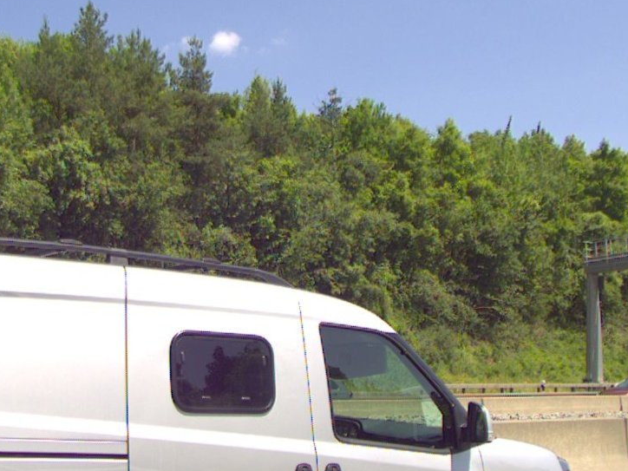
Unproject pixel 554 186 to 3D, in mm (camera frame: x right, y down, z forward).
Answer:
(16502, -3042, 65941)

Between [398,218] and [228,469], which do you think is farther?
[398,218]

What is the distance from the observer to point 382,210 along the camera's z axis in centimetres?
4917

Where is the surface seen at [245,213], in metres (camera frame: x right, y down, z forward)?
(-3.81, -1.11, 46.76)

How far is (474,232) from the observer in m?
57.0

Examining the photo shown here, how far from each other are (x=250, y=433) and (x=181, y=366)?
435 mm

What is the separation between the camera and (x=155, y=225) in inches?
1648

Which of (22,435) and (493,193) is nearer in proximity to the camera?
(22,435)

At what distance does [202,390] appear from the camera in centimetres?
348

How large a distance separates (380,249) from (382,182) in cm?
396

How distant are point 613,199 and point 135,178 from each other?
40.9m

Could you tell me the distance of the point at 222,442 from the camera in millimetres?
3454

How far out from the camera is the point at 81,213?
1591 inches

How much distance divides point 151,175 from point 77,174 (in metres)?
3.70

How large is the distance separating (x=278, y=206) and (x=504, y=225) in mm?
16606

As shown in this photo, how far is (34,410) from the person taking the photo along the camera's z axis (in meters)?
2.96

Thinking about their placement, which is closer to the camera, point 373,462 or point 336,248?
point 373,462

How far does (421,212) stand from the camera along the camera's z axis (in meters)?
52.8

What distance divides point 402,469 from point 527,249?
56342mm

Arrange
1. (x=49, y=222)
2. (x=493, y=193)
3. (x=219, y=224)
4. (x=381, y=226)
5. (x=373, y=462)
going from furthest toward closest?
1. (x=493, y=193)
2. (x=381, y=226)
3. (x=219, y=224)
4. (x=49, y=222)
5. (x=373, y=462)

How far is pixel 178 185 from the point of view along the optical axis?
42999 millimetres

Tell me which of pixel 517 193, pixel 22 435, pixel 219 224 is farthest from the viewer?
pixel 517 193

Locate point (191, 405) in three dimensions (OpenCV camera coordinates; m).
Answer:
(-0.49, 0.64, 3.33)
